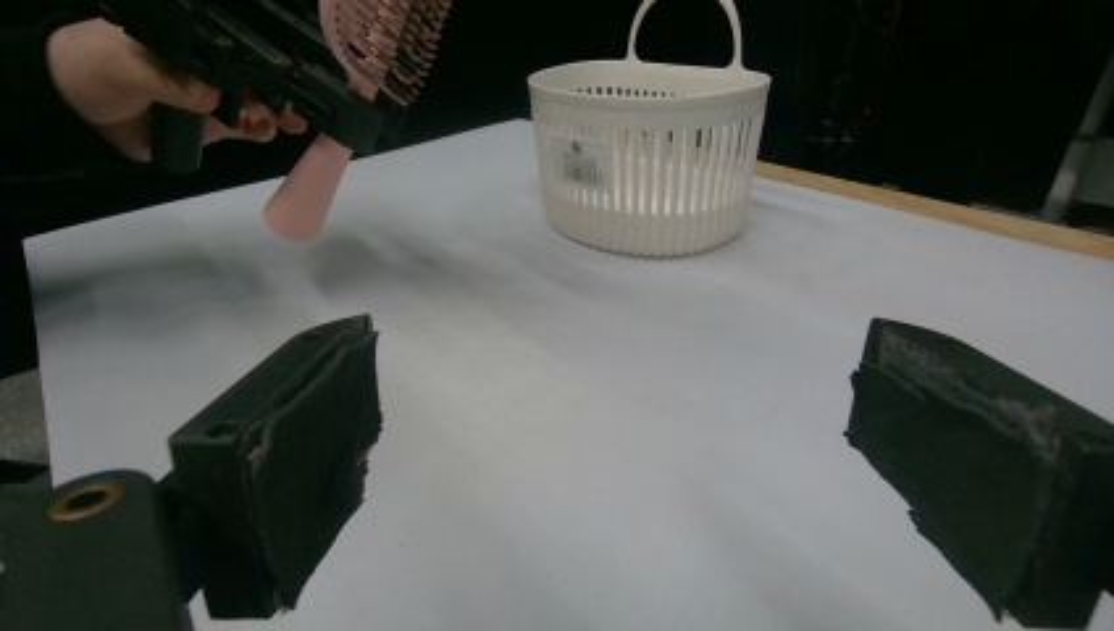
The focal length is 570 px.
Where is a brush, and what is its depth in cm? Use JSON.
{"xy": [387, 32], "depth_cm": 23.7}
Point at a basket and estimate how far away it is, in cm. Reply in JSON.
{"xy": [650, 145], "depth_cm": 32.5}
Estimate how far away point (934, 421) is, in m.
0.074
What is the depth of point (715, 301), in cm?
32.3
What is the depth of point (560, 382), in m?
0.268
